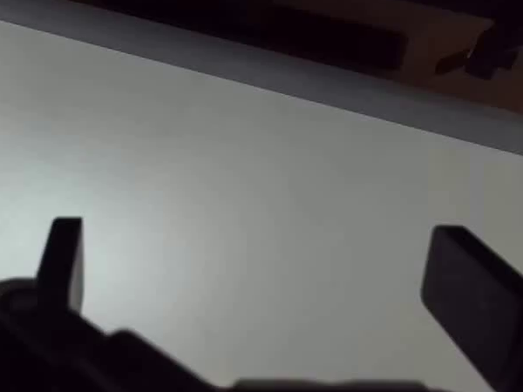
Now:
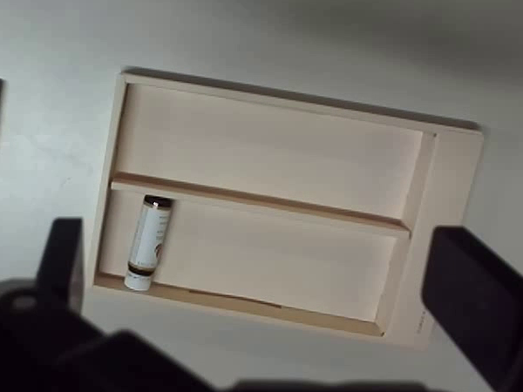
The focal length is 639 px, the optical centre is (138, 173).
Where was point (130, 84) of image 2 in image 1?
hidden
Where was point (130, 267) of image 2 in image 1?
out of view
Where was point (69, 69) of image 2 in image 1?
out of view
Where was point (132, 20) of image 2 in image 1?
hidden
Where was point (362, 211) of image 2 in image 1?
out of view
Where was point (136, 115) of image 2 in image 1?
hidden
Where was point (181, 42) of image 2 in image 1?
hidden
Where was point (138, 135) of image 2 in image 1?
out of view
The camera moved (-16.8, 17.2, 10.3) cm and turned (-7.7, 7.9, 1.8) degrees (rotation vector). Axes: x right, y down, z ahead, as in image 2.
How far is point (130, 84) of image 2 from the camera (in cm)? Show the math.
In image 1: hidden, so can't triangulate
Depth by eye ≈ 51.1 cm
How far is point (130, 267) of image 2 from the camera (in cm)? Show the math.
In image 1: out of view, so can't triangulate
Depth by eye ≈ 52.9 cm
